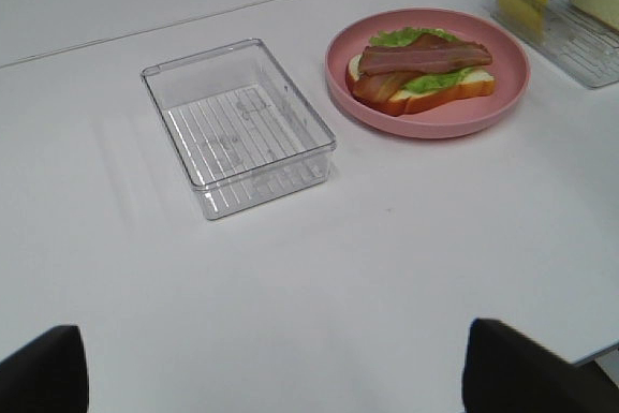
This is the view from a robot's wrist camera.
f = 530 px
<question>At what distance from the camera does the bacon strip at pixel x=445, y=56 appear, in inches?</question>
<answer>21.7 inches</answer>
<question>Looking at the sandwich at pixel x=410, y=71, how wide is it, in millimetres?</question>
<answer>153 millimetres</answer>
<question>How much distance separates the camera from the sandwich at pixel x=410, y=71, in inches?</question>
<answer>21.5 inches</answer>
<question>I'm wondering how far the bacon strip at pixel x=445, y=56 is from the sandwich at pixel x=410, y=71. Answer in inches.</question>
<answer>1.7 inches</answer>
